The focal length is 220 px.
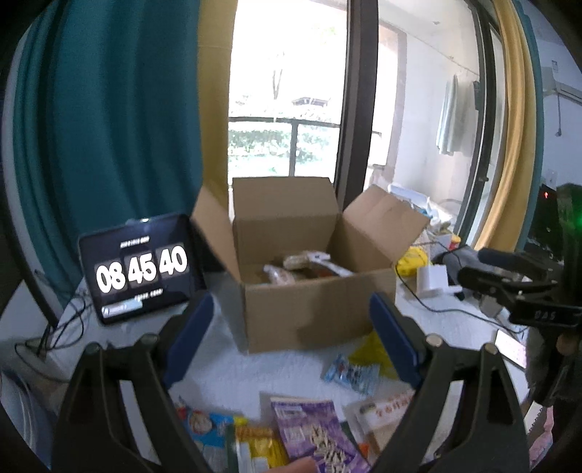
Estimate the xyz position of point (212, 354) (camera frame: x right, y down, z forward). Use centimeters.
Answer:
(-13.0, 20.0, 31.7)

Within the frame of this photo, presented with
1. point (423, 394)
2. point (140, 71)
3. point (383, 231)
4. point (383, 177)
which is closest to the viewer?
point (423, 394)

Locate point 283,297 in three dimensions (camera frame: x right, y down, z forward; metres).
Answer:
(-0.009, 0.087, 0.303)

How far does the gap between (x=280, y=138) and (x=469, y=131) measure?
1.641m

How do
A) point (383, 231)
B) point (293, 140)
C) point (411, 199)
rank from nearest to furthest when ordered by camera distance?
point (383, 231), point (411, 199), point (293, 140)

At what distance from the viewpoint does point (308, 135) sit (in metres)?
1.930

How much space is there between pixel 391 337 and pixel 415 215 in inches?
15.25

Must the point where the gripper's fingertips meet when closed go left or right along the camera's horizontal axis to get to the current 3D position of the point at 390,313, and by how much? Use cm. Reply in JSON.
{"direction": "right", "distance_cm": 4.5}

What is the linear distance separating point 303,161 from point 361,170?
155.1 cm

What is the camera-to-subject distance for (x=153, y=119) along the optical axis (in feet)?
0.928

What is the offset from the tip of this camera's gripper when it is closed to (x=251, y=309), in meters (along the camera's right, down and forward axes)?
(-0.053, 0.067, 0.160)

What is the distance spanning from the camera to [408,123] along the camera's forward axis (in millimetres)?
1904

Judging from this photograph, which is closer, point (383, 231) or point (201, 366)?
point (201, 366)

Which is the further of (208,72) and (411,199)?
(411,199)

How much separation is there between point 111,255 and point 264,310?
0.305m

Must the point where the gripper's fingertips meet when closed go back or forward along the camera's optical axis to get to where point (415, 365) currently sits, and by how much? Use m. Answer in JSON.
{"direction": "back", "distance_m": 0.069}

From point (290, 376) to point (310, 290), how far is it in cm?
14.7

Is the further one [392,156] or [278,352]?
[392,156]

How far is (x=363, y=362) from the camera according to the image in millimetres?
306

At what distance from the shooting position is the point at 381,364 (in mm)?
291

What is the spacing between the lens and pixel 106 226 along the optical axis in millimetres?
339

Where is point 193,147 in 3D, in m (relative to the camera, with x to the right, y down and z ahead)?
(-0.160, -0.146, 0.325)

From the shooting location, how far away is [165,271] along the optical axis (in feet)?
1.241

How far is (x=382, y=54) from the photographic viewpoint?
1.548m

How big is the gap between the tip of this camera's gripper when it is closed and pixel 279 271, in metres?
0.337

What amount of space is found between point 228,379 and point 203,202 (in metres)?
0.278

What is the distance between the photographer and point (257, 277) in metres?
0.512
